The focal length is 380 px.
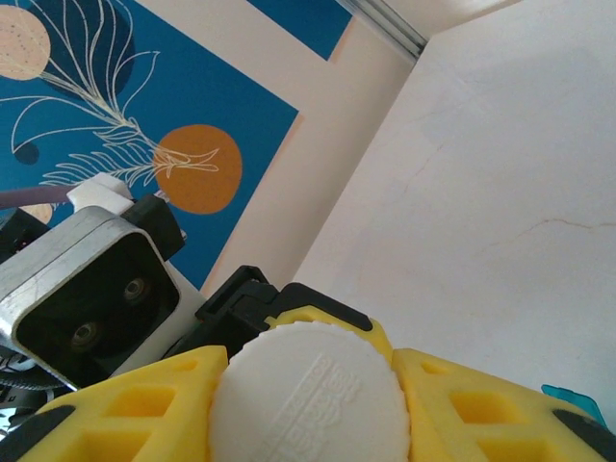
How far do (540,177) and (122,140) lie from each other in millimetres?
608

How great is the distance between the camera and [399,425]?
0.070 meters

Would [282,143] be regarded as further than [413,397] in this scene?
Yes

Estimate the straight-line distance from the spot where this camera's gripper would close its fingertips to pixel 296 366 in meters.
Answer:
0.017

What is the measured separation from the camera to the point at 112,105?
617 mm

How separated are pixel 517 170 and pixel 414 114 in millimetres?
271

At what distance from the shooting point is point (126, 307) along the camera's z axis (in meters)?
0.115

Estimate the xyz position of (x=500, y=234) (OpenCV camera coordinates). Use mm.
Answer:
(188, 3, 365)

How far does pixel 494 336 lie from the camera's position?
322mm

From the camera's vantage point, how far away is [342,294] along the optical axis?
0.550 metres

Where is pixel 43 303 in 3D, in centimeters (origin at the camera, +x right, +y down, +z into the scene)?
(-6.5, 1.8, 9.2)

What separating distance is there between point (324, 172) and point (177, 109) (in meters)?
0.299

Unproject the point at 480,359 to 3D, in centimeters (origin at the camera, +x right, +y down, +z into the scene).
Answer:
(15.0, 11.0, 32.3)

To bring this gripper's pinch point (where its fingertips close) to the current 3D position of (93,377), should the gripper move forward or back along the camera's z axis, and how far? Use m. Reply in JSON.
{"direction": "forward", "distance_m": 0.019}

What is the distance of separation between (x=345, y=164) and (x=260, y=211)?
19.9 cm

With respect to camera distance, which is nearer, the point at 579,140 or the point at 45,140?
the point at 579,140

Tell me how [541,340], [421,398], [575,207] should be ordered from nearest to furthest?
[421,398] → [541,340] → [575,207]

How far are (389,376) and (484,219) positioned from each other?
0.359 m

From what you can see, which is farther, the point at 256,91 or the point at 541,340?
the point at 256,91

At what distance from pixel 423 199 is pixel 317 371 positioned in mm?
448

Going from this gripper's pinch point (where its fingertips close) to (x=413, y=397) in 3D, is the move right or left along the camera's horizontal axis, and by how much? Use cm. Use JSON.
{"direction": "right", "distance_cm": 2.0}

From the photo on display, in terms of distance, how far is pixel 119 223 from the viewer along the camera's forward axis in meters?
0.107

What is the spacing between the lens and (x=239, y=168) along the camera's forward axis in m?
0.709

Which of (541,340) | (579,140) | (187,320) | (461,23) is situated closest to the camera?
(187,320)

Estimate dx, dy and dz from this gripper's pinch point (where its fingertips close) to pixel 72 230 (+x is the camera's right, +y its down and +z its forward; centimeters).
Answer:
(-6.7, -3.4, 1.2)

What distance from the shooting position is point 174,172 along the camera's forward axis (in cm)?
67.2

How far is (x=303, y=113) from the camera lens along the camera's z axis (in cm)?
72.6
